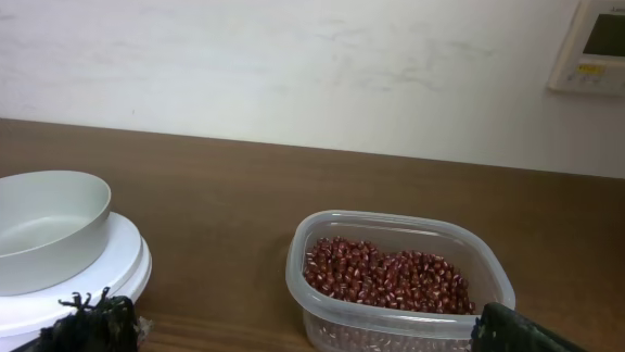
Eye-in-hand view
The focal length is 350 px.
Q1. Along the gripper's axis, how far is the bowl at pixel 37,212 ahead of the jaws? In centimeters, please. No need to be exact.
A1. 20 cm

Q2. sideways offset the bowl at pixel 37,212 vs gripper
In centimeters, please. No need to be exact.
A2. Left: 25 cm

